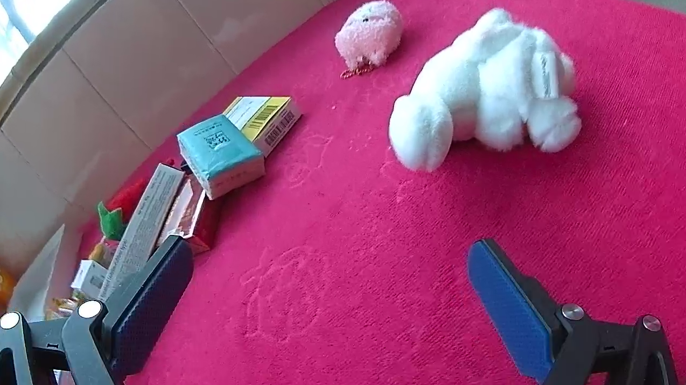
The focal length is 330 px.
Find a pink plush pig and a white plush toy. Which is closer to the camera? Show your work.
Pink plush pig: pixel (371, 34), depth ~ 27.1 cm
White plush toy: pixel (502, 77), depth ~ 12.8 cm
Comparison: 12.8 < 27.1
Closer: white plush toy
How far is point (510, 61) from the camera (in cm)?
12.5
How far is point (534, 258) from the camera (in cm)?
11.2
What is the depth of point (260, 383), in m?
0.135
